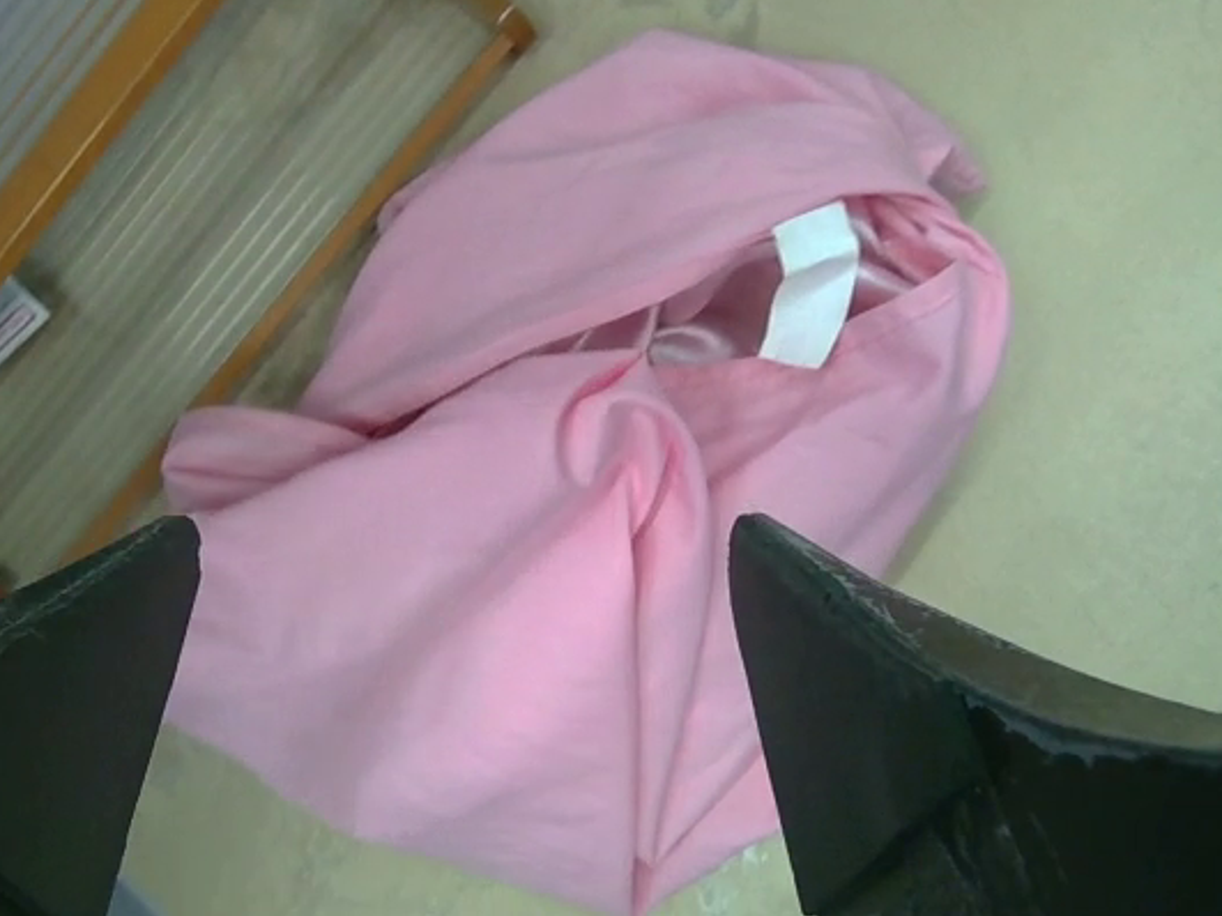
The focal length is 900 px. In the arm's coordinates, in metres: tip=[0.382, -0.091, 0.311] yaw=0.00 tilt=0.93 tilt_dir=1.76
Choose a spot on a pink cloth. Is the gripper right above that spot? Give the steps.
Pink cloth: at (461, 640)
Spot straight below the gripper: (601, 491)
Gap right in the image ≈ -0.058 m
Gap up in the image ≈ -0.060 m
Image right, in the arm's axes = (cos(yaw), sin(yaw)) = (cos(0.00), sin(0.00)) = (1.000, 0.000)
Image up, in the arm's axes = (-sin(yaw), cos(yaw)) = (0.000, 1.000)
Move = gap right × image right + gap up × image up = -0.058 × (1.000, 0.000) + (-0.060) × (0.000, 1.000) = (-0.058, -0.060) m
New position = tip + move = (0.382, -0.091) + (-0.058, -0.060) = (0.324, -0.151) m
Length of the move = √((-0.058)² + (-0.060)²) = 0.083 m
Lined up (within 0.02 m)? 0.083 ≥ 0.02, so no
